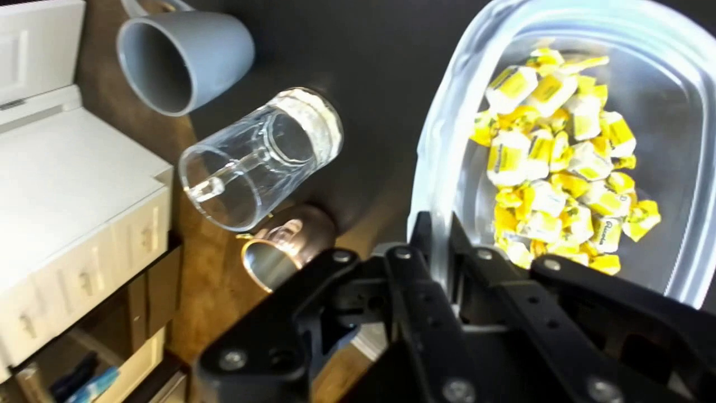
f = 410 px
From the viewpoint of this photo, the spot at pixel [71, 310] is 1.6 meters away.
Measured from the camera, the spot at pixel [11, 334] is 1.4 meters away.
Weighing the spot at pixel [648, 243] against the spot at pixel [71, 301] for camera distance, the nearer is the spot at pixel [648, 243].
The estimated depth of the spot at pixel [190, 247] from the camera is 2.1 meters.
The range offset of the spot at pixel [145, 325] beyond the spot at pixel [116, 252] is 0.5 meters.
The distance from the spot at pixel [648, 243] to the spot at pixel [145, 325] is 2.4 meters.
